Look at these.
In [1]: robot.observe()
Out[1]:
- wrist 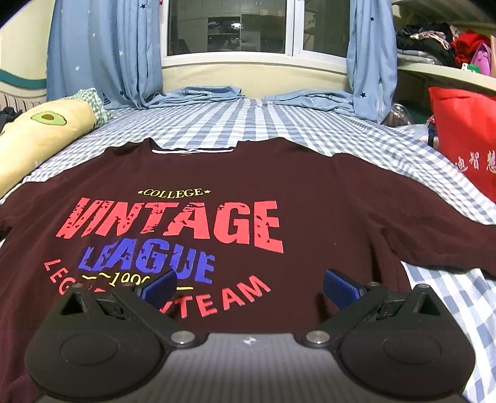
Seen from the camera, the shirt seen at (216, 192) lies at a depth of 311 millimetres.
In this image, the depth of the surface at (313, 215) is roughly 264 millimetres.
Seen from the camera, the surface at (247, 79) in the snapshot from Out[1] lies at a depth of 1202 millimetres.
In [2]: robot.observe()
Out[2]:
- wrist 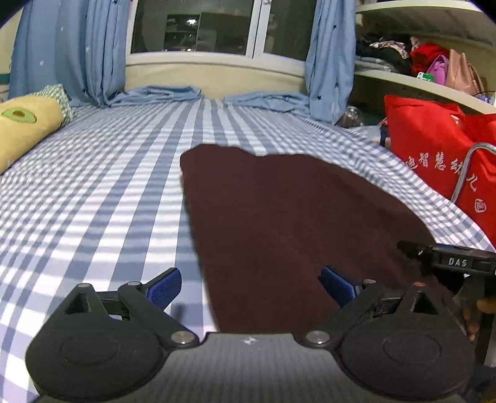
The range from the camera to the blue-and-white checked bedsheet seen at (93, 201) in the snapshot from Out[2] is 285 millimetres.
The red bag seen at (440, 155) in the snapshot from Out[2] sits 473 millimetres from the camera.
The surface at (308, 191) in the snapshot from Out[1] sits 306 millimetres from the camera.
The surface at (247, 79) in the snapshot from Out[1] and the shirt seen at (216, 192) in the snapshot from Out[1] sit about 1175 millimetres from each other.
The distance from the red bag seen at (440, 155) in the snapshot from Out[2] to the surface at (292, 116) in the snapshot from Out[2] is 757 millimetres.
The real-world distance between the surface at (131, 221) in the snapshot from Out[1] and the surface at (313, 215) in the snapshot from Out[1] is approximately 217 millimetres.
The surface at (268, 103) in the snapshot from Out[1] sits 1079 millimetres from the camera.
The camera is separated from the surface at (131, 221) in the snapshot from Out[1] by 250 millimetres.
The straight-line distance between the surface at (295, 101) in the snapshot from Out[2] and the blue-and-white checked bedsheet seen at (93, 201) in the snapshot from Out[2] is 1208 millimetres.
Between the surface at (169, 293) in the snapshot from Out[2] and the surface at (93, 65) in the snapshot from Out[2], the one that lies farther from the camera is the surface at (93, 65) in the snapshot from Out[2].
